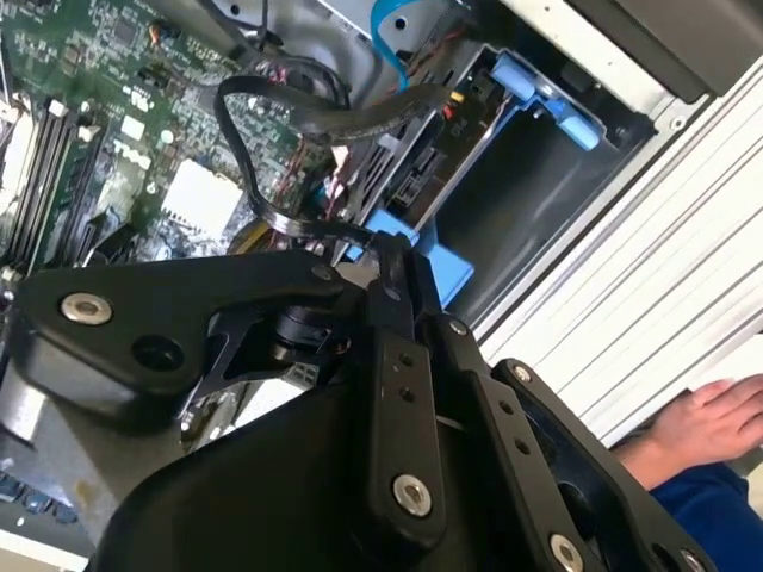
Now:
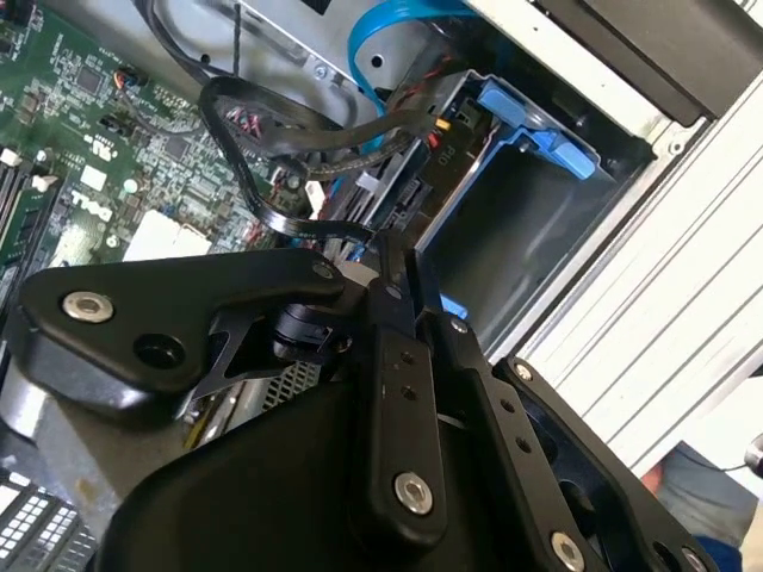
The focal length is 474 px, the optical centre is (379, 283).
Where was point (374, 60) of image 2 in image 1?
[398, 22]
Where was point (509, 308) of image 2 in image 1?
[514, 265]
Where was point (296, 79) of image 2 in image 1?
[323, 30]
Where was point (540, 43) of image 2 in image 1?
[551, 23]
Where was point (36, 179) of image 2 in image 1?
[81, 129]
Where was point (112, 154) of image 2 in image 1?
[149, 105]
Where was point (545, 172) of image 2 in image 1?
[558, 134]
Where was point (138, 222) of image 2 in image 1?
[175, 170]
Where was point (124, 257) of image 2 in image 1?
[162, 205]
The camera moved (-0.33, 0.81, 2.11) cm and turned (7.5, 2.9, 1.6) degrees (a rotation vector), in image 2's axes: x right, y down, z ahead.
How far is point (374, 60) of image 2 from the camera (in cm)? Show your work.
Same point in image 1: (398, 22)
Lens distortion: small
Without the rotation = (398, 22) rotated by (-7.5, -2.9, -1.6) degrees = (368, 98)
Parallax in y = 98 - 60 = 38 px
Pixels from centre = 98 - 283 = -185 px
Depth = (focal length · move down - pixels from centre · move ahead) / parallax = (474 · 0.81 - (-185) · 2.11) / 38 = (383.94 - (-390.35)) / 38 = 774.29 / 38 = 20.4 cm
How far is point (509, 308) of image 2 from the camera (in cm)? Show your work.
Same point in image 1: (514, 265)
Lens distortion: small
Without the rotation = (514, 265) rotated by (-7.5, -2.9, -1.6) degrees = (489, 324)
Parallax in x = 489 - 509 = -20 px
Pixels from centre = 489 - 379 = 110 px
Depth = (focal length · move right - pixels from centre · move ahead) / parallax = (474 · (-0.33) - 110 · 2.11) / (-20) = (-156.42 - 232.1) / (-20) = -388.52 / (-20) = 19.4 cm
